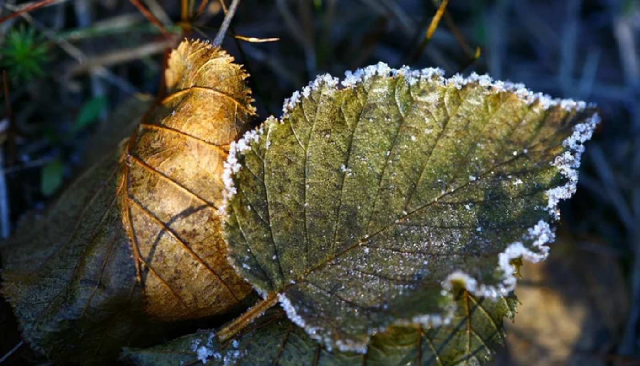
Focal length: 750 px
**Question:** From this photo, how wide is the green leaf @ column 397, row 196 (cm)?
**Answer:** 4.2

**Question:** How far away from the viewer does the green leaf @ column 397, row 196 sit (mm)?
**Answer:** 120

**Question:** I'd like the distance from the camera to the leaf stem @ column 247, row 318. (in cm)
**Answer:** 12.0

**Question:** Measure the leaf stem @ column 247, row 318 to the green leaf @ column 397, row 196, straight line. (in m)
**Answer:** 0.031

